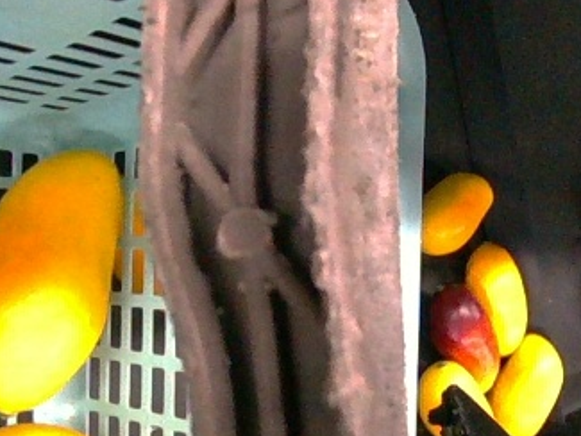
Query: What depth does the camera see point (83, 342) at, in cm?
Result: About 28.9 centimetres.
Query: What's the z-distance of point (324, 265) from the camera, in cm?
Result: It's about 6.8 centimetres away.
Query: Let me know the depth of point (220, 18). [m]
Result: It's roughly 0.073 metres from the lens.
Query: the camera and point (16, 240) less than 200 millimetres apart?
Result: no
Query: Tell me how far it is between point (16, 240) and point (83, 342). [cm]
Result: Estimated: 4.8 centimetres.
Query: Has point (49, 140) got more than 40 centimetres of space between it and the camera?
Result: no
